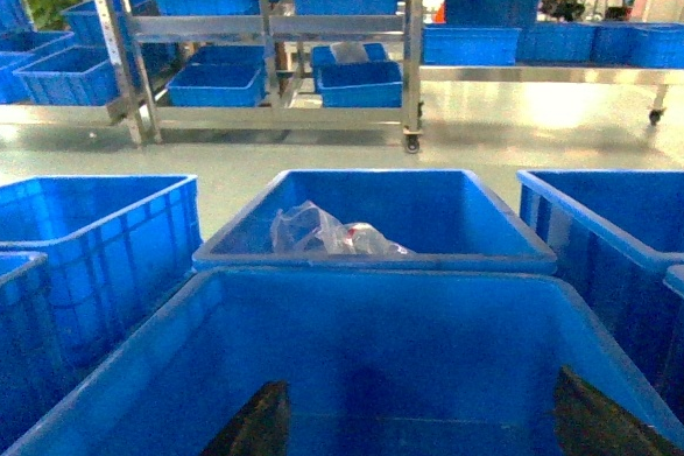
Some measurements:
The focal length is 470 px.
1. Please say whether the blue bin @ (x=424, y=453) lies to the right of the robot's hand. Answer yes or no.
yes
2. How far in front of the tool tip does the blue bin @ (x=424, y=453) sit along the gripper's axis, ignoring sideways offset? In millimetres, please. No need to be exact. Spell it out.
two hundred fifteen millimetres
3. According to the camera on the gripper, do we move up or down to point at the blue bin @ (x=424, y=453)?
down
